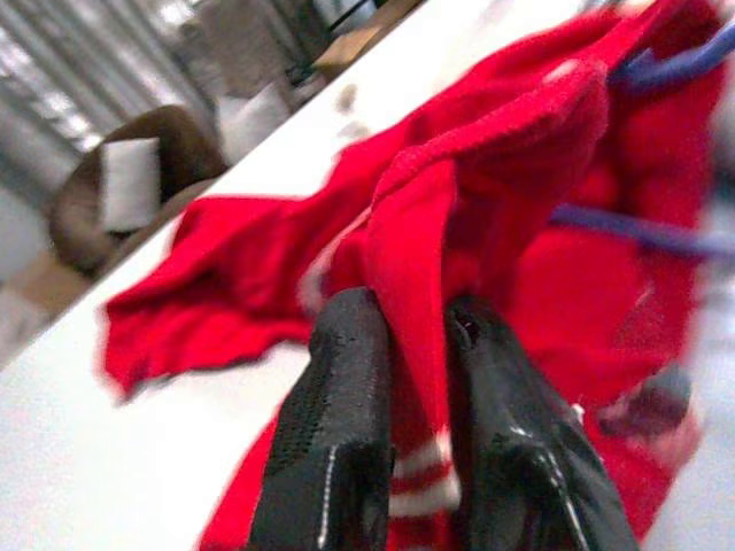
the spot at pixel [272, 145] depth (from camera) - 64 centimetres
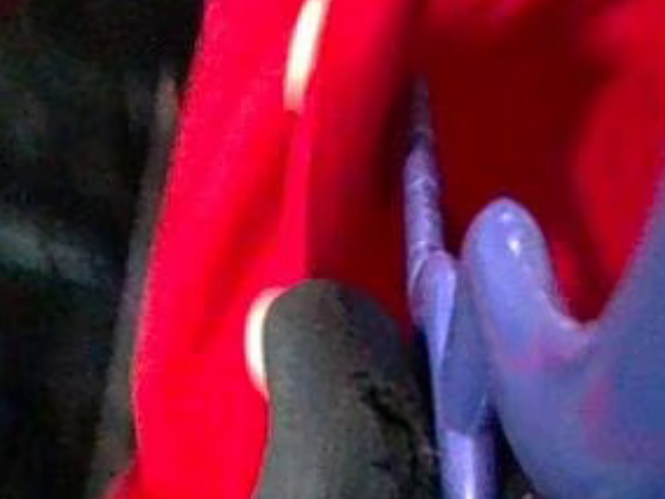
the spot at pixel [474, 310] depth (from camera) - 7 centimetres
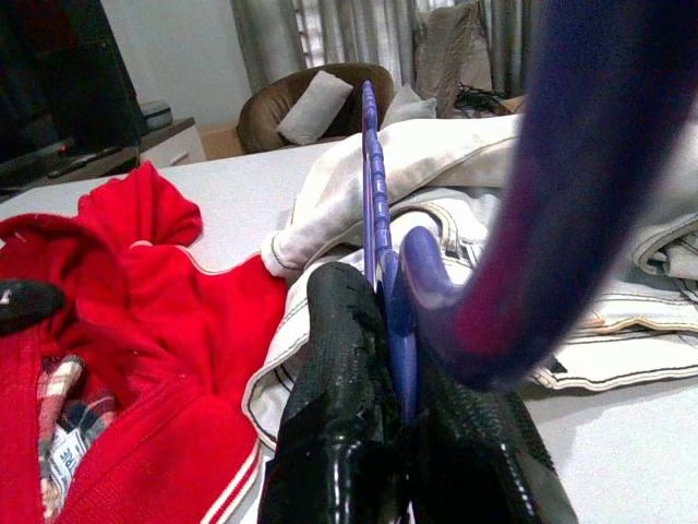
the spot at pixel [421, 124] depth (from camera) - 31 centimetres
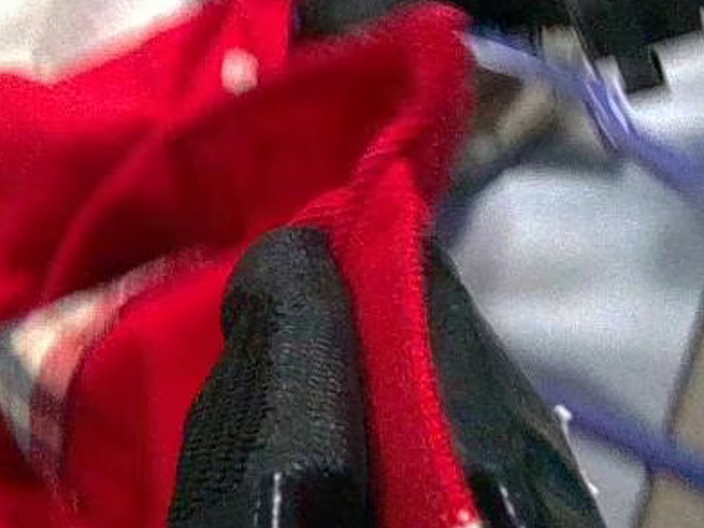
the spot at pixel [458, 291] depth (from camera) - 7 centimetres
